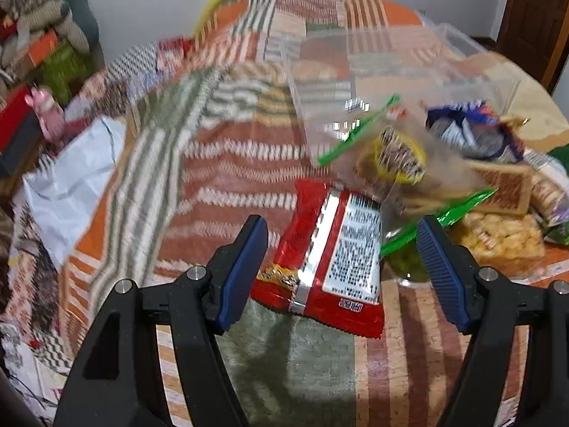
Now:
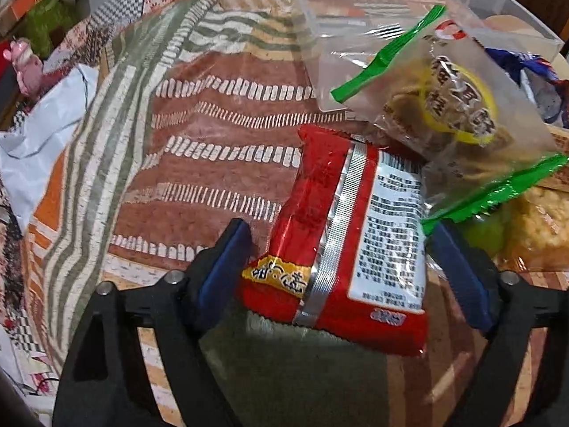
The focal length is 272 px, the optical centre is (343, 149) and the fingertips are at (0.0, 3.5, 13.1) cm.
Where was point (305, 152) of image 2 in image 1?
[298, 198]
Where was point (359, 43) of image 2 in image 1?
[339, 116]
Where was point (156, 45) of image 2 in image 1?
[180, 112]
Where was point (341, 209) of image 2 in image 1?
[320, 235]
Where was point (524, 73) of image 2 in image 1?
[466, 122]
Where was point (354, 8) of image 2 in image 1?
[345, 65]
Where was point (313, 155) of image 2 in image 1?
[303, 200]
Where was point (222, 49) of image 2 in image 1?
[235, 118]
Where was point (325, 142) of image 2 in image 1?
[312, 191]
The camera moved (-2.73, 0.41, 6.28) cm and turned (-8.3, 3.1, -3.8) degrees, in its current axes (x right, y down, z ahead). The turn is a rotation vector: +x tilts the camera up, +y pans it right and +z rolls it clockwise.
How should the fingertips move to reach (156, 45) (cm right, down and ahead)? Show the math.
Match in image 1: (180, 112)
Lens distortion: too large to triangulate
Depth: about 21.9 cm
Right of the camera: about -19.5 cm
Down from the camera: about -10.8 cm
From the fingertips = (right, down, depth) - fingertips = (-19.5, -10.8, 21.9) - (0.0, 3.5, 13.1) = (-19.5, -14.3, 8.8) cm
Between the fingers? no
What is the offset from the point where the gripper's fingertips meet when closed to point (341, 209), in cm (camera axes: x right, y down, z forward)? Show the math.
Match in image 1: (320, 235)
Lens distortion: small
Without the rotation = (320, 235) rotated by (8.3, -3.1, 3.8) degrees = (302, 192)
Parallax in x = 302 - 341 = -39 px
Pixels from centre = 302 - 343 = -41 px
Depth = (focal length * move right - pixels from centre * move ahead) / parallax = (272 * (-2.73) - (-41) * 6.28) / (-39) = (-742.56 - (-257.48)) / (-39) = -485.08 / (-39) = 12.4 cm
Right of the camera = (x - centre x) * depth / focal length = (341 - 343) * 12.4 / 272 = -0.1 cm
Down from the camera = (y - centre y) * depth / focal length = (209 - 149) * 12.4 / 272 = 2.7 cm
From the fingertips = (right, down, depth) - fingertips = (-0.1, 2.7, 12.4) - (0.0, 3.5, 13.1) = (-0.1, -0.8, -0.7) cm
Between the fingers? yes
